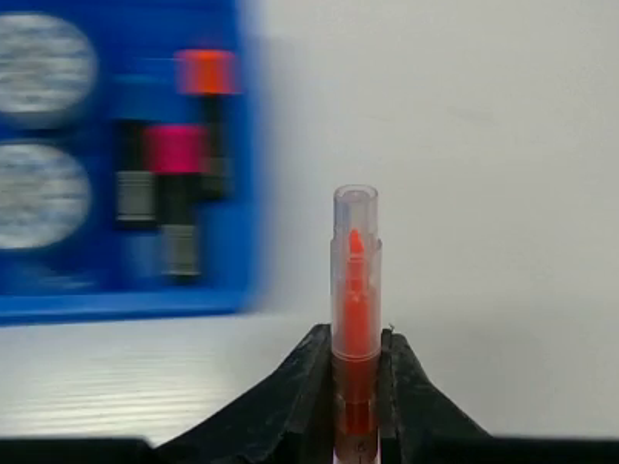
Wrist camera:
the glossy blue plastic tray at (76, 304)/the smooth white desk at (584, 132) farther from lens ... the smooth white desk
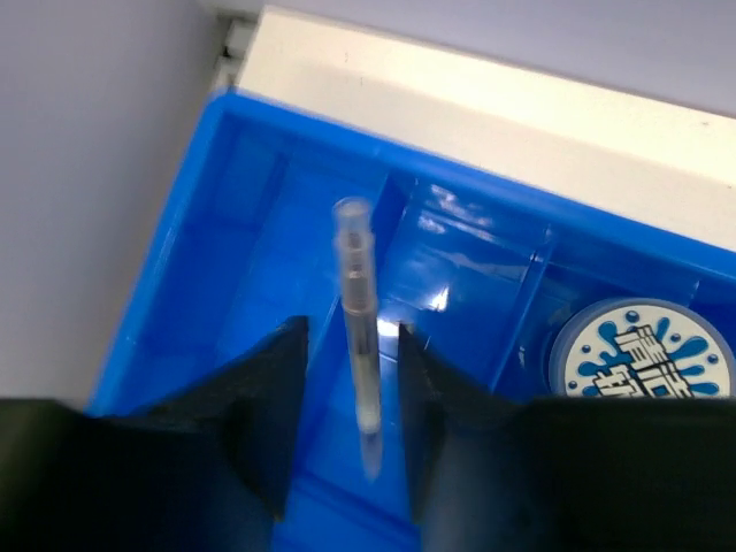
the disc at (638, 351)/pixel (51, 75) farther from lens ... pixel (51, 75)
